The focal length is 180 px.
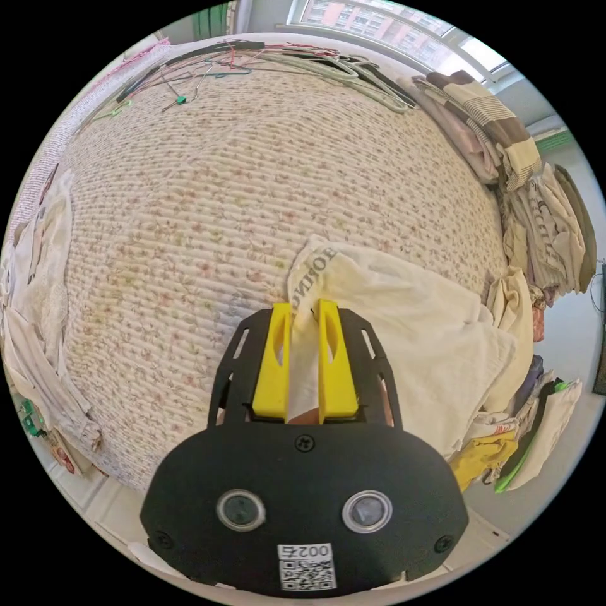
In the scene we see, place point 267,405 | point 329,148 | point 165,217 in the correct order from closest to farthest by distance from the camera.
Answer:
point 267,405 < point 165,217 < point 329,148

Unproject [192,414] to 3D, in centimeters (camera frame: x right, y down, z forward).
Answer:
(-12.7, 12.3, 15.3)

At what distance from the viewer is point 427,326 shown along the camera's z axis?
0.637ft

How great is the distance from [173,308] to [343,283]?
17.8 cm

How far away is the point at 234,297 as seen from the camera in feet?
0.534

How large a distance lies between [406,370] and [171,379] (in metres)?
0.278

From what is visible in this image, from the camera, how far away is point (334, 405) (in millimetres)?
60

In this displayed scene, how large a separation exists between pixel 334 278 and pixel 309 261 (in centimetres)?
3.0

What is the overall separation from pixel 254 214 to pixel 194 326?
0.427 ft

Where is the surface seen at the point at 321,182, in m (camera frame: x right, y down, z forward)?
(0.019, -0.143, 0.177)

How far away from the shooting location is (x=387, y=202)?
192 mm

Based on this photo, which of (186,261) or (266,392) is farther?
(186,261)

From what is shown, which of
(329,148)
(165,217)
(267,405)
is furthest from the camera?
(329,148)

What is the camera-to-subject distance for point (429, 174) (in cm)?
20.9

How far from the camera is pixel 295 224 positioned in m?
0.173

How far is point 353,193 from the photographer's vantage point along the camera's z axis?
0.183 m

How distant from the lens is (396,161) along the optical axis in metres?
0.198

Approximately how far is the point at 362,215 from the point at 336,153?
0.098 m

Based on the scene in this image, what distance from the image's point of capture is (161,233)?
0.147 meters

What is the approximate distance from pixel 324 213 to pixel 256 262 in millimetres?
91

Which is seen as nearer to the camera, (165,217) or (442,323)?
(165,217)

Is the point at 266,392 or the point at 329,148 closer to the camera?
the point at 266,392

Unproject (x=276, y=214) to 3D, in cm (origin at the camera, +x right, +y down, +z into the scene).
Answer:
(-3.0, -9.6, 17.0)
